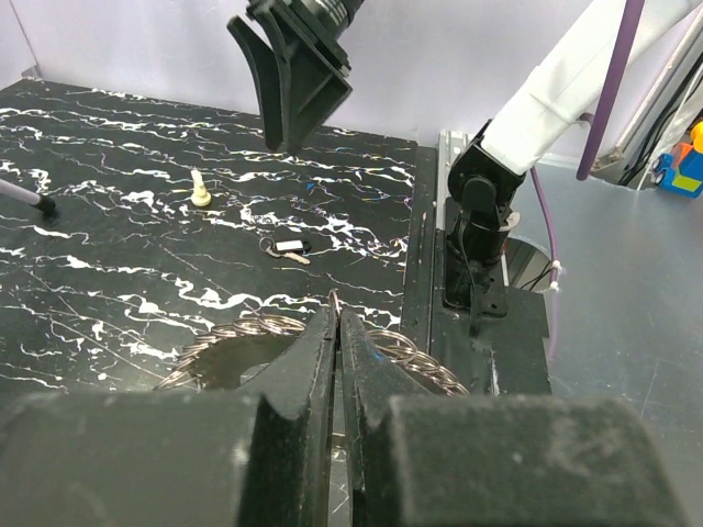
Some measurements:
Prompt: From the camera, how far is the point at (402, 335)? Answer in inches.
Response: about 17.2 inches

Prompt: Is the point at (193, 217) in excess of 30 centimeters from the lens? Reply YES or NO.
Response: YES

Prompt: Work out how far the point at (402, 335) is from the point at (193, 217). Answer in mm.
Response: about 295 millimeters

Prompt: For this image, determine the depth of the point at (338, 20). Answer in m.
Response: about 0.383 meters

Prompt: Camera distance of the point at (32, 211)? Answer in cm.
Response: about 51.7 centimeters

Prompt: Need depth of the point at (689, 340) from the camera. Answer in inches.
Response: about 18.6 inches

